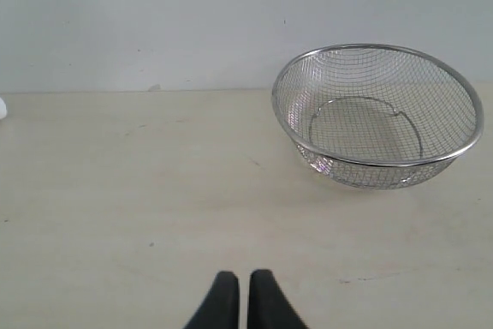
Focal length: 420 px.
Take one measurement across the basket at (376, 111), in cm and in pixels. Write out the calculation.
Physical size ≈ 20.4 cm
Opposite edges: (276, 116), (484, 116)
Size in the image = 484 - 276 = 208 px
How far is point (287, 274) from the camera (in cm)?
35.3
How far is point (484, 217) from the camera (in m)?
0.394
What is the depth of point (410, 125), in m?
0.523
